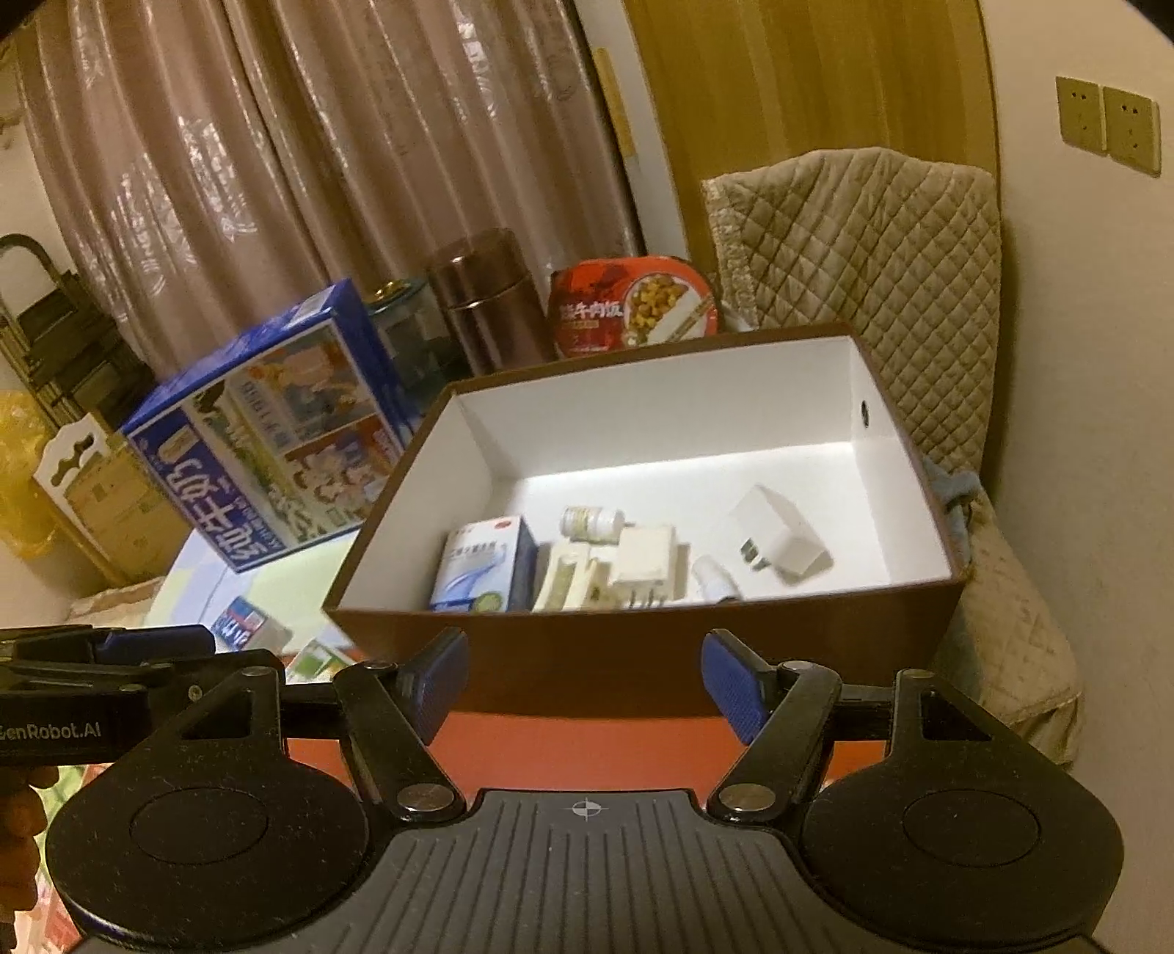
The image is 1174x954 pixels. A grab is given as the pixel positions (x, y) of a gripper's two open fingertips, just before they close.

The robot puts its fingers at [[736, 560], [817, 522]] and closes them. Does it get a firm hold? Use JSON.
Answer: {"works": true}

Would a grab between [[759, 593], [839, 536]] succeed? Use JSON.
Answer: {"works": false, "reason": "blocked"}

